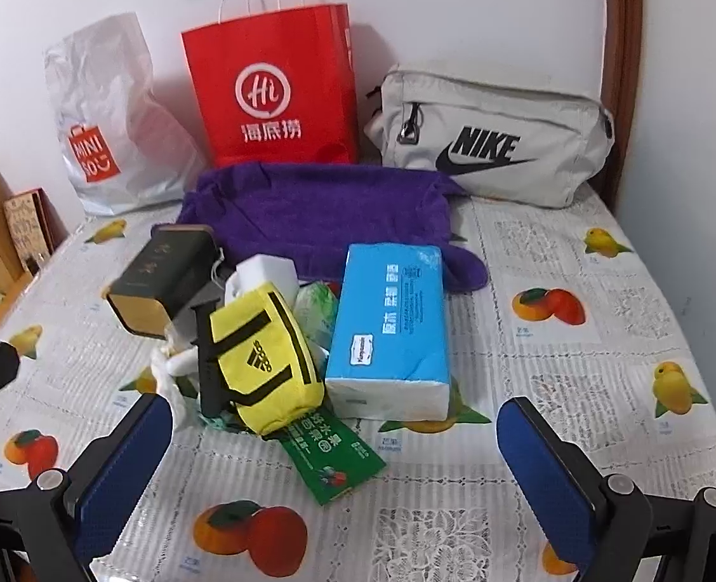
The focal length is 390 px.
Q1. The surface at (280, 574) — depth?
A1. around 20.5 cm

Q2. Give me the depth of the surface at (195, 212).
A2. around 49.5 cm

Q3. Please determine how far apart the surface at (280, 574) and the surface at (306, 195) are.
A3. around 48.0 cm

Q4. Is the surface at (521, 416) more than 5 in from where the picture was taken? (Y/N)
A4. N

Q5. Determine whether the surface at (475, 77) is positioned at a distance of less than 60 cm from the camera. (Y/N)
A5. Y

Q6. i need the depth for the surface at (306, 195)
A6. around 55.6 cm

